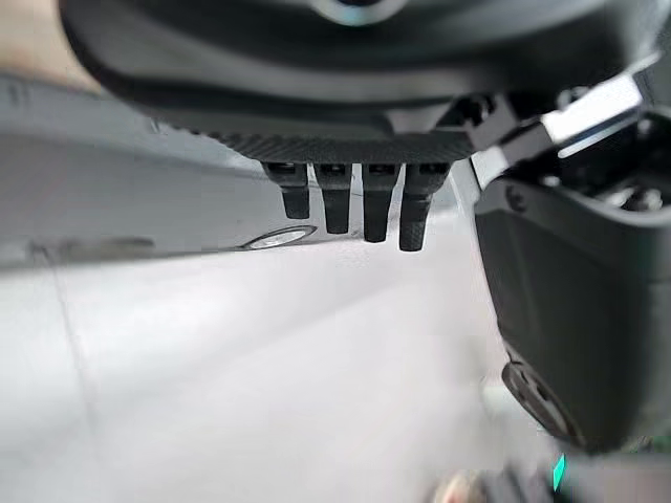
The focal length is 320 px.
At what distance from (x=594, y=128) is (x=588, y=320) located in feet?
0.120

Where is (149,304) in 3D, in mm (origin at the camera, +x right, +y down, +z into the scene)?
(-387, 81, 610)

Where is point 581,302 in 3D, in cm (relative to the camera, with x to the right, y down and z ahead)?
(4.6, 0.8, 6.4)

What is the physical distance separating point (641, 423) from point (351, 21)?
0.315ft

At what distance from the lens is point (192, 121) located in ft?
0.199

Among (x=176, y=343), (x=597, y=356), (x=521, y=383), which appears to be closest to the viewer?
(x=597, y=356)

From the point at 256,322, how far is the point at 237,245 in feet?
0.646

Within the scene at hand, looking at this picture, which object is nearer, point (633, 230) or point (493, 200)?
point (633, 230)

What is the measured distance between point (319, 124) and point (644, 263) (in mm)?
60

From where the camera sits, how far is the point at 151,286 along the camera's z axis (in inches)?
24.50

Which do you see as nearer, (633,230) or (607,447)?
(633,230)

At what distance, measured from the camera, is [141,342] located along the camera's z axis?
580 mm

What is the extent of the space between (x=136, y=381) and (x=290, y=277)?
0.457 m

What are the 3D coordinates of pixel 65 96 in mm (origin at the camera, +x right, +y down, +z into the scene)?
(-208, -119, 230)

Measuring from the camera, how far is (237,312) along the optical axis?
763 mm

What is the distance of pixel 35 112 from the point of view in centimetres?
21.3

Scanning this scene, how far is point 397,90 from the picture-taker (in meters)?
0.052

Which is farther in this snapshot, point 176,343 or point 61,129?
point 176,343

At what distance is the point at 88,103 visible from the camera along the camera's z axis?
24.4 centimetres

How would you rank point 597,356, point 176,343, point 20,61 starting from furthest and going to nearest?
point 176,343 > point 20,61 > point 597,356

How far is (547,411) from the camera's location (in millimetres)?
91

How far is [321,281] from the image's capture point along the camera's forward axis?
103.9 cm

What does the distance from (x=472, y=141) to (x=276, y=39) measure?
0.040m
